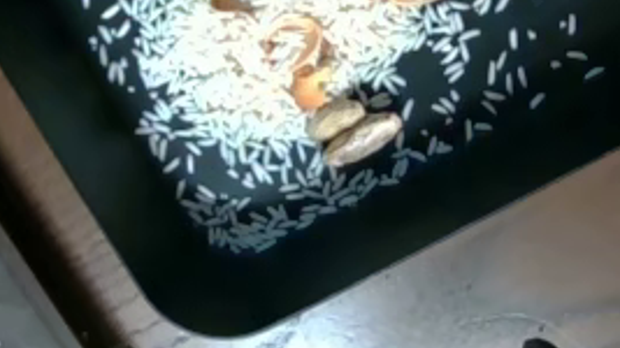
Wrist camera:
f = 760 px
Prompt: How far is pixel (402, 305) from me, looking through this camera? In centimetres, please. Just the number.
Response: 26

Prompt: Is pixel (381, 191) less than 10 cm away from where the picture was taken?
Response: no

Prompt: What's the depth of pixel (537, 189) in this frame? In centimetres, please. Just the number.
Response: 20

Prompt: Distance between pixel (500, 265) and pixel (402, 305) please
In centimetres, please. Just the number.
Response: 4

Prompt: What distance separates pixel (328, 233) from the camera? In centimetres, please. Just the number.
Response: 24

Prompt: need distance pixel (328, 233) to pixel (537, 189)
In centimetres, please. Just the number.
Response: 7

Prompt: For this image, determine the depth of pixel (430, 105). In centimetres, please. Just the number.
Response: 24

